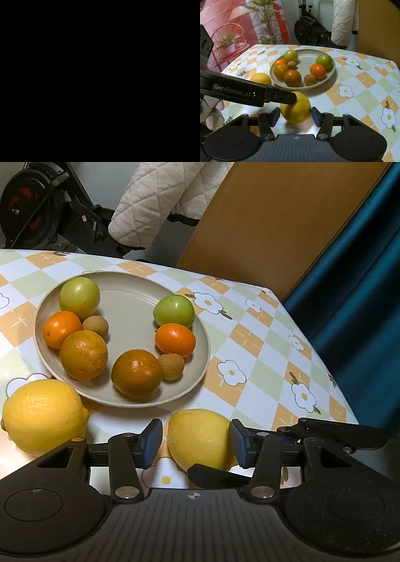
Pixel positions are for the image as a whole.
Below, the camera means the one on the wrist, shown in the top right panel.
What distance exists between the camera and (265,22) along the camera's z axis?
2.629 feet

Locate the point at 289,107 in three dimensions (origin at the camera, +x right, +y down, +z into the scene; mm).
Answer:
(-10, 29, 133)

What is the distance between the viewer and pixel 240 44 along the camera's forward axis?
788mm

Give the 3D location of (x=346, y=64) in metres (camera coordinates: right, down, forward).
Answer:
(0.168, -0.076, 0.274)

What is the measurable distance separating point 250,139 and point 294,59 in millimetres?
278

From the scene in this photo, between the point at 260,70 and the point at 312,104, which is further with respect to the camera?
the point at 260,70

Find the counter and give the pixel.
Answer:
(362, 89)

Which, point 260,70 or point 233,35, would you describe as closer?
point 260,70

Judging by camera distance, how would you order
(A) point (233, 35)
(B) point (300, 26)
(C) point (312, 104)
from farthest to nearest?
(B) point (300, 26) > (A) point (233, 35) > (C) point (312, 104)

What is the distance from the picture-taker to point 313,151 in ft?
0.140

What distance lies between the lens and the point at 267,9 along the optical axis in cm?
71.1

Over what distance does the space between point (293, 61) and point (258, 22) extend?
2.858ft

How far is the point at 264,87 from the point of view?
83 mm

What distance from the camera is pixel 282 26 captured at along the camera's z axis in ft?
3.059

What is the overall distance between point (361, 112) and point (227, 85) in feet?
0.751

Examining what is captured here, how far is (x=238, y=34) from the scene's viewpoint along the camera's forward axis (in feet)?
2.341

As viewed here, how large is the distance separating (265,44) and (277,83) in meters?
0.933

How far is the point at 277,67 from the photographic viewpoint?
0.827 ft
